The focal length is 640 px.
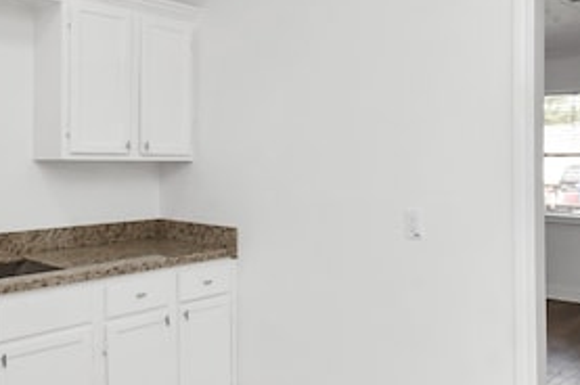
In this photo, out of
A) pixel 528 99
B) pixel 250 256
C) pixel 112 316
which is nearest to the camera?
pixel 528 99

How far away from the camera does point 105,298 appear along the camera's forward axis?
9.18 ft

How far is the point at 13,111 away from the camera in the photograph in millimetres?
3094

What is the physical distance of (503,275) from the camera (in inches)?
98.2

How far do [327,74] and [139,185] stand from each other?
139cm

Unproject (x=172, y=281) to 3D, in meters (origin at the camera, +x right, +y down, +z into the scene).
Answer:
(-0.57, 0.42, 3.09)

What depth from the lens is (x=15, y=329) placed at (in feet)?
8.12

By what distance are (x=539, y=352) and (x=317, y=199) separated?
113 cm

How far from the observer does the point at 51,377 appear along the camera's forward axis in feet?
8.58

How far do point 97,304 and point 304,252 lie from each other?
39.0 inches

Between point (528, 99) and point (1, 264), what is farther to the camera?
point (1, 264)

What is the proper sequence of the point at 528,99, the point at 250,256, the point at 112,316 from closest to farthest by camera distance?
the point at 528,99 → the point at 112,316 → the point at 250,256

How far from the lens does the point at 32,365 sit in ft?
8.35

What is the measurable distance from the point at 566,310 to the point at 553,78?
7.69 ft

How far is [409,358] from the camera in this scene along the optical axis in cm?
279

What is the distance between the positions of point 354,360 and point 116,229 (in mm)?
1510

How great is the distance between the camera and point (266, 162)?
3.26 m

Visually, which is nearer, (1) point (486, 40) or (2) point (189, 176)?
(1) point (486, 40)

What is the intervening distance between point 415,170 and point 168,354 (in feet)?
4.74

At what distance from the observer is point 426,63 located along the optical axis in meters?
2.66

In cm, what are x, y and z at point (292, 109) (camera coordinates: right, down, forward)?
(0, -41, 313)

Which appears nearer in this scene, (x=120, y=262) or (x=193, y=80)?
(x=120, y=262)

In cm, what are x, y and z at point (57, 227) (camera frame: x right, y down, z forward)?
(-123, 18, 331)
